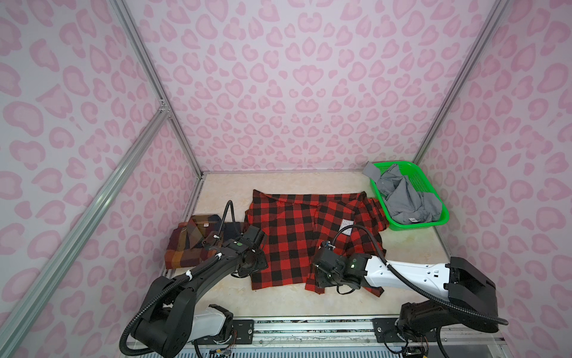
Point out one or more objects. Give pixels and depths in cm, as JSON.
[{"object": "grey shirt", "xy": [407, 205], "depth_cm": 104.0}]
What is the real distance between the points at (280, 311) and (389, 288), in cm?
41.6
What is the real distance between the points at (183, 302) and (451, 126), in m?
1.16
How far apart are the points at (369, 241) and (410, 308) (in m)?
0.32
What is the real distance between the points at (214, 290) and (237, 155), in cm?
65.8
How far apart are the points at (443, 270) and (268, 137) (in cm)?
88.5
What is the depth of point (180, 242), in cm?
93.3
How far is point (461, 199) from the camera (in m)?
0.92
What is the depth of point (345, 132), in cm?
108.1
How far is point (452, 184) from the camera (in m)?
0.98
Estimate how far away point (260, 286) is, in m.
0.84
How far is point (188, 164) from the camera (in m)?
1.17
